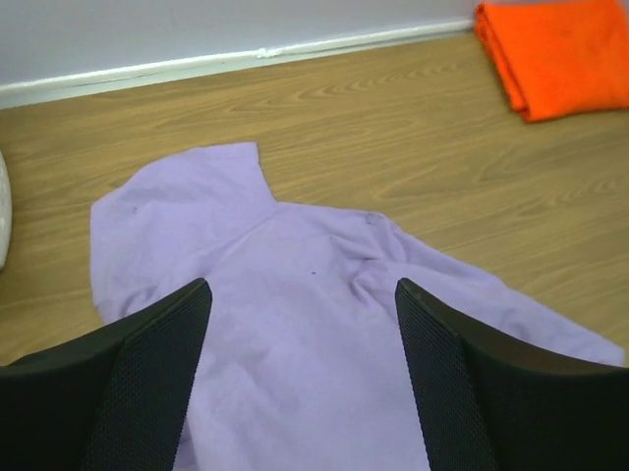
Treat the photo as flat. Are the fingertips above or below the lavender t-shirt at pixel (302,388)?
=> In the photo, the fingertips are above the lavender t-shirt at pixel (302,388).
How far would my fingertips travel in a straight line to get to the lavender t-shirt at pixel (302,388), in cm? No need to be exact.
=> Measured at the fingertips, my distance to the lavender t-shirt is 26 centimetres.
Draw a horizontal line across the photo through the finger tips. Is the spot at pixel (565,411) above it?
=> No.
